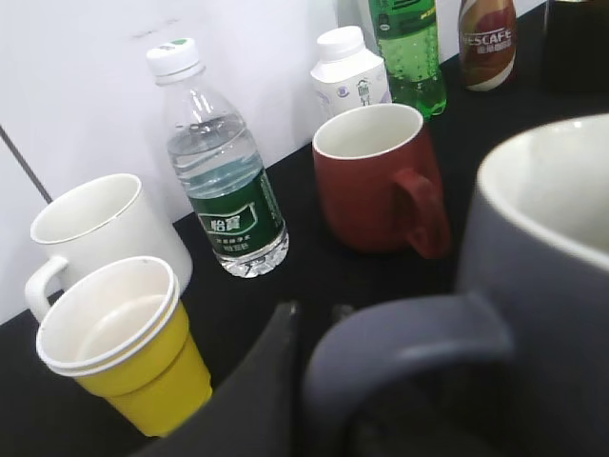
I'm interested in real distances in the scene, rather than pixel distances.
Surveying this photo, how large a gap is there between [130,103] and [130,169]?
0.184ft

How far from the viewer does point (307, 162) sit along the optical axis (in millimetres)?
469

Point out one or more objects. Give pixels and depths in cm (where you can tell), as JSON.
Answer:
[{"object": "white mug", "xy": [90, 229]}, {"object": "green bottle", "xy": [408, 48], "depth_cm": 44.4}, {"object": "yellow paper cup", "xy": [128, 367], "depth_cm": 21.3}, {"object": "white bottle", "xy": [351, 72], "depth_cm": 38.6}]

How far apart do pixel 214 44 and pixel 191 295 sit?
218mm

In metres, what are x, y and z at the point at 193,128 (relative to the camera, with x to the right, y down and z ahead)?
(-0.069, -0.052, 0.290)

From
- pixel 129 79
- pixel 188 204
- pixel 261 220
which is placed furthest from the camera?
pixel 188 204

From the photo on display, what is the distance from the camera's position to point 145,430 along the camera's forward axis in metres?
0.252

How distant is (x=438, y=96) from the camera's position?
479 mm

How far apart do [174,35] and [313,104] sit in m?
0.163

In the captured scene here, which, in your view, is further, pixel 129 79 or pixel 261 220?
pixel 129 79

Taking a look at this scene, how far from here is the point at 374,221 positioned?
308 millimetres

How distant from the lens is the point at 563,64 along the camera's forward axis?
0.448 meters

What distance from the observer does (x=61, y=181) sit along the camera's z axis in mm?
371

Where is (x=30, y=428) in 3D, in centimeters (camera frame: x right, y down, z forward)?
(-16.4, 13.0, 28.3)

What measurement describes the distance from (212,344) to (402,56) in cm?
31.6

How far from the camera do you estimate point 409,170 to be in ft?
0.946

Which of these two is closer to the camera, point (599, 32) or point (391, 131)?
point (391, 131)

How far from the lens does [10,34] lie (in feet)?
1.053
